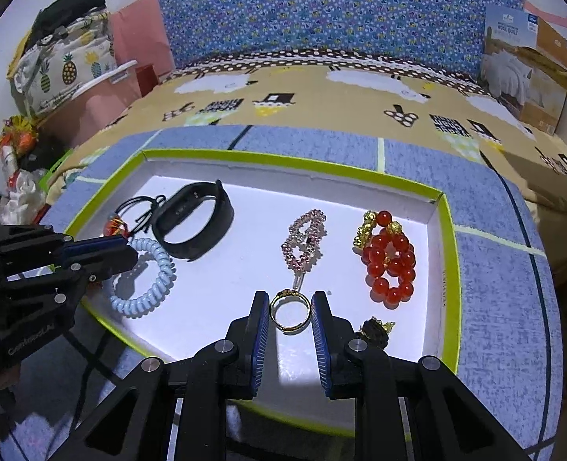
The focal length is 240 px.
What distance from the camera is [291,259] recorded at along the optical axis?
0.15 metres

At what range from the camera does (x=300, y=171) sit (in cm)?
17.5

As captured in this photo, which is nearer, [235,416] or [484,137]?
[235,416]

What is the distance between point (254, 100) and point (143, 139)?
12.56 inches

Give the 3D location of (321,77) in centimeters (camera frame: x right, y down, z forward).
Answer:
(11.9, -49.6, 66.6)

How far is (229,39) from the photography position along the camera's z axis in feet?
3.12

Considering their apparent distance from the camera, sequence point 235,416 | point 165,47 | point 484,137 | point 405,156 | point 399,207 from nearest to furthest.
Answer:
point 235,416, point 399,207, point 405,156, point 484,137, point 165,47

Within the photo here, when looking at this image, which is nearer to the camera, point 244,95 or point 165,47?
point 244,95

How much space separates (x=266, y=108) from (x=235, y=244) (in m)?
0.43

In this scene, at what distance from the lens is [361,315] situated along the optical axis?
0.406 ft

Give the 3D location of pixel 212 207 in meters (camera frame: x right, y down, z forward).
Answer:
(-0.057, -0.019, 0.190)

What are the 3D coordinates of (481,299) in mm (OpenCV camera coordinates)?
(131, 45, 116)

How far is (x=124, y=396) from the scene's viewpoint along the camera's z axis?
47 millimetres

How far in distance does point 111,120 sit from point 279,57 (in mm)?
785

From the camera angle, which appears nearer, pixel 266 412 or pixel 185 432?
pixel 185 432

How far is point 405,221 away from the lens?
16.4cm

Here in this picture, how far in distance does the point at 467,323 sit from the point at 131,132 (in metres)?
0.72

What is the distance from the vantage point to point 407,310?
0.12 m

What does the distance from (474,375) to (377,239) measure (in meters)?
0.10

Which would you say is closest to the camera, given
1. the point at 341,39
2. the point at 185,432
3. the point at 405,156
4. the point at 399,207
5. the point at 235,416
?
the point at 185,432

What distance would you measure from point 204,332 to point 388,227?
0.12 meters

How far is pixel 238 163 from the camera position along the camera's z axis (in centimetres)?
19.0

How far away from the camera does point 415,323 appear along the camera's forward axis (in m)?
0.12
